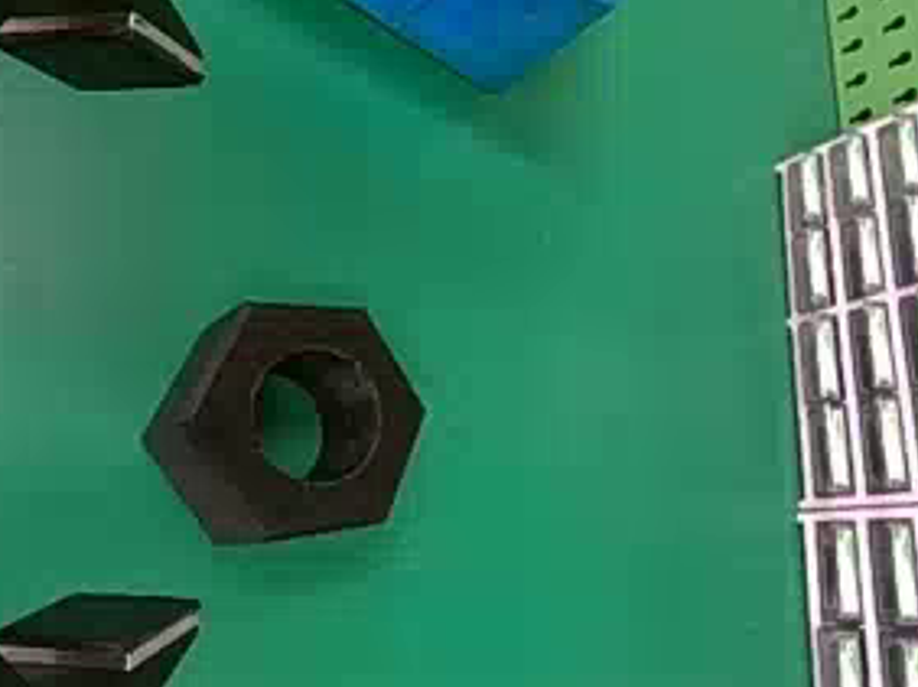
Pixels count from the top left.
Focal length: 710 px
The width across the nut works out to 10 cm.
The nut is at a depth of 26 cm.
